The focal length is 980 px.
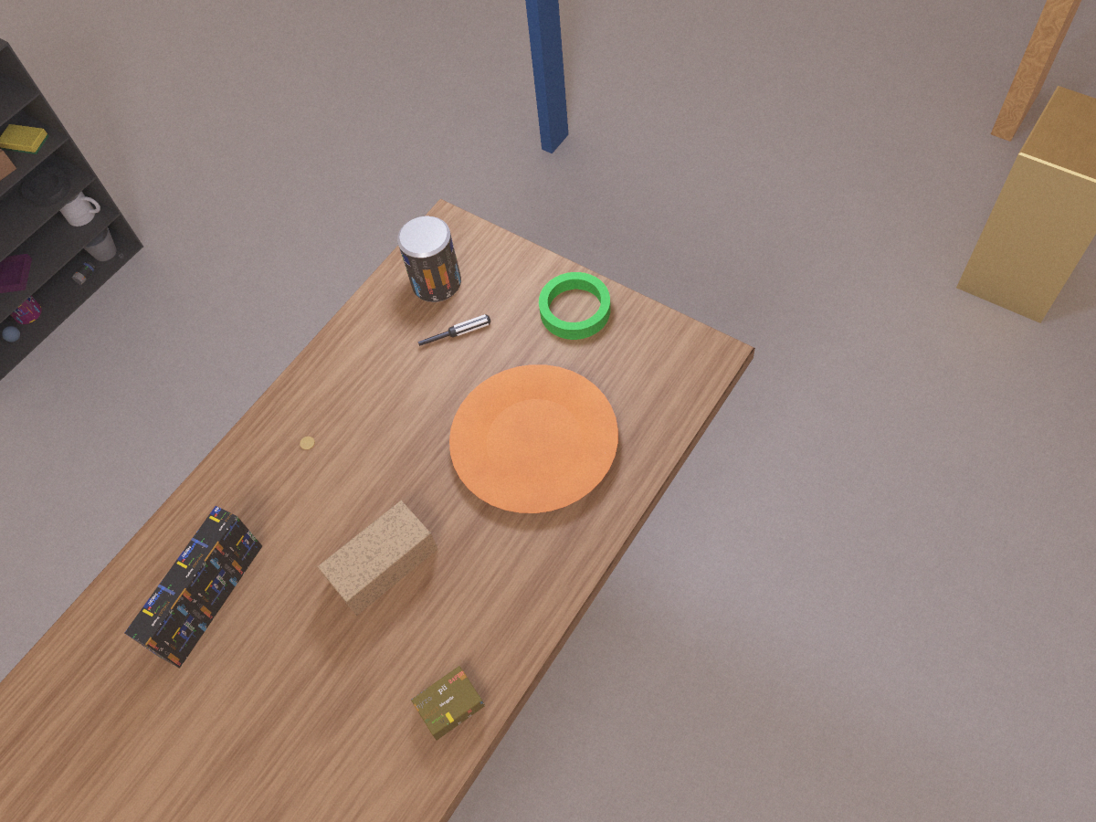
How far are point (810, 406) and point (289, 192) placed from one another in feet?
5.27

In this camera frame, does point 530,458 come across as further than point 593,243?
No

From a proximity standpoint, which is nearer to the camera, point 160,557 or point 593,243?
point 160,557

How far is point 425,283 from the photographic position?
138.8 centimetres

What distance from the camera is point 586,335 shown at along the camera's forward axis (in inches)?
54.10

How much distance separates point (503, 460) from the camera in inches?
50.59

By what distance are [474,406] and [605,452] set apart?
191 millimetres

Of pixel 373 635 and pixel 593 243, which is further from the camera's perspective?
pixel 593 243

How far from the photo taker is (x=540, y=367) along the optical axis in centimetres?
133.9

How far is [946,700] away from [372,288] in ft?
4.72

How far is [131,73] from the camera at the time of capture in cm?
318.2

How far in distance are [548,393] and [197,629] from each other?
53.3cm

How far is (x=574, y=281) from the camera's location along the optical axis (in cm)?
140.7

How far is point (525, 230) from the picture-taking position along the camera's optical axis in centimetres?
272.2

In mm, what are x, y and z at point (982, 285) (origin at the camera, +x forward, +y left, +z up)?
(2454, -1089, 315)

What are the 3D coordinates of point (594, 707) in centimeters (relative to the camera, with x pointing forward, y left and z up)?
(205.2, -9.7, -62.1)

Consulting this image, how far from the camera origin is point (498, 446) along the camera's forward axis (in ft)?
4.25
